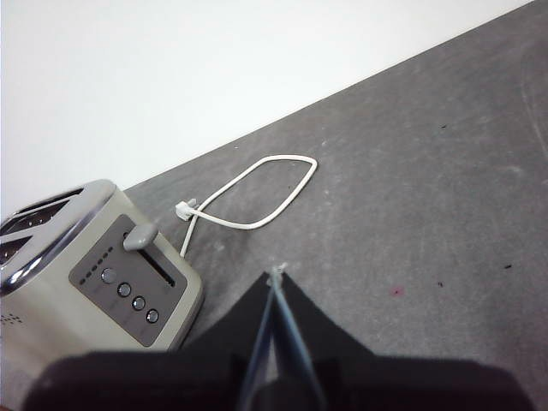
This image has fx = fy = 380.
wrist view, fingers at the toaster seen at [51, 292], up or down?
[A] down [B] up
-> [A] down
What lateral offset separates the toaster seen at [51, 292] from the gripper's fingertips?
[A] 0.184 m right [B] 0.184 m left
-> [B] 0.184 m left
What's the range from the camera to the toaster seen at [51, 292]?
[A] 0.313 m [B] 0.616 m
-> [A] 0.313 m
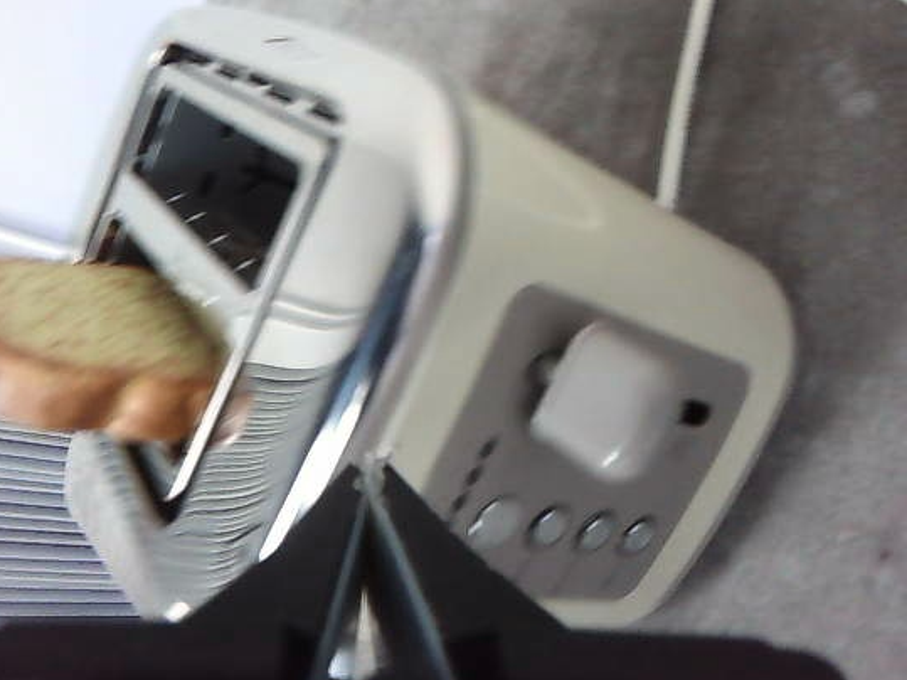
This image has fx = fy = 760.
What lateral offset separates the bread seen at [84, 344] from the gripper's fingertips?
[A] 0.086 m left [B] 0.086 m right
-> [A] 0.086 m left
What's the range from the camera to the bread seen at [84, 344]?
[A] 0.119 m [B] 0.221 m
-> [B] 0.221 m
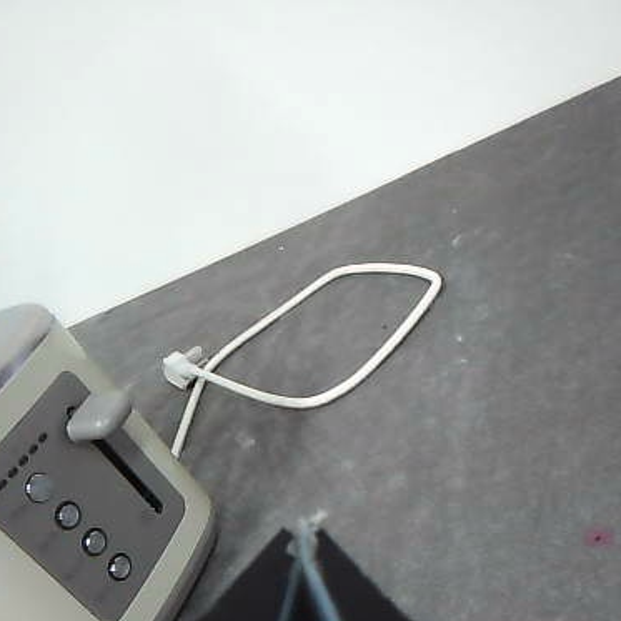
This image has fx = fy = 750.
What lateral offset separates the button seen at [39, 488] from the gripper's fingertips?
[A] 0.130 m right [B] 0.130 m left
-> [B] 0.130 m left
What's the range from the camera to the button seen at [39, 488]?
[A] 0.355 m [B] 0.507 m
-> [A] 0.355 m
